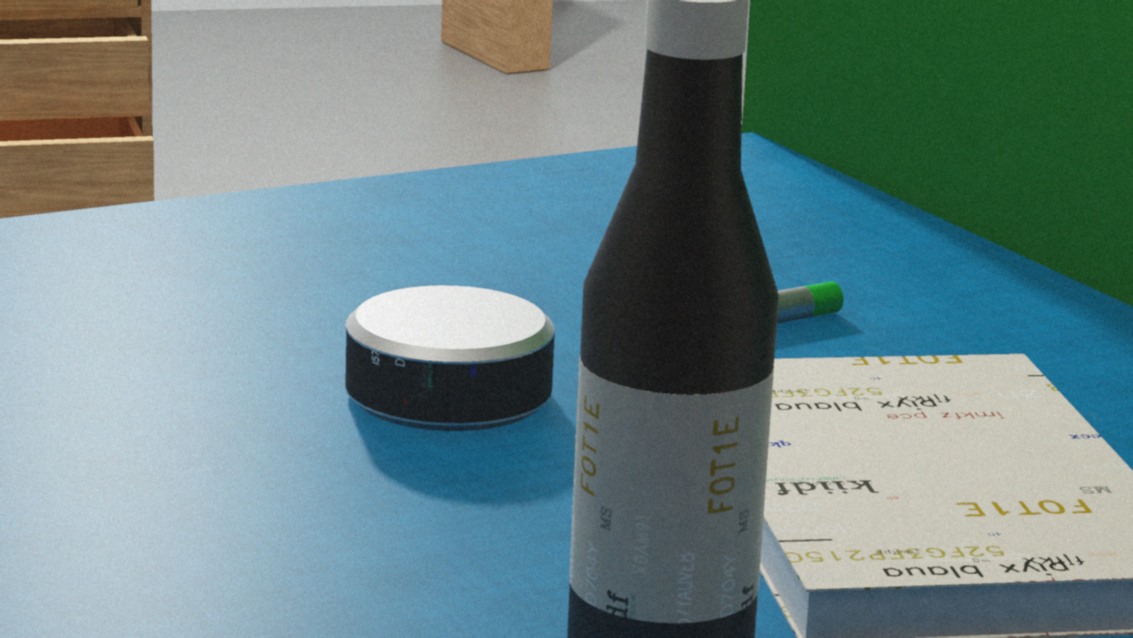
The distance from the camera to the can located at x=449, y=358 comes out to 1083 mm.
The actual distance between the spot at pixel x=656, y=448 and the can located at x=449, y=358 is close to 267 mm.
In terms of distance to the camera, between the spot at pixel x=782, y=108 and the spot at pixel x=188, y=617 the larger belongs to the spot at pixel x=782, y=108.
